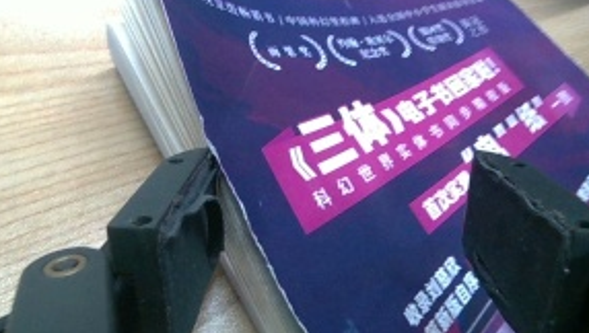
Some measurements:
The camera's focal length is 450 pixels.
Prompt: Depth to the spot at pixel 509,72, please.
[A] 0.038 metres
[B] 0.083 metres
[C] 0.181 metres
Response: C

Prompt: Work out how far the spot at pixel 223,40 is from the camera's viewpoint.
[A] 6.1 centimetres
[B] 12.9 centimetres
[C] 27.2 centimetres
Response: B

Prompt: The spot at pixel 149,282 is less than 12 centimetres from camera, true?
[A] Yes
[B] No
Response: A

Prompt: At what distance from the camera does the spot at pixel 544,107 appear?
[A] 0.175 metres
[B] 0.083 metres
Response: A

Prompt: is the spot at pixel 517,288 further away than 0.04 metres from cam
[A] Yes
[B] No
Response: A

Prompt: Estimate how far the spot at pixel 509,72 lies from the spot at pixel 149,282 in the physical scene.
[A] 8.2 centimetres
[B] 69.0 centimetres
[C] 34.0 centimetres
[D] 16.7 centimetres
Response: D

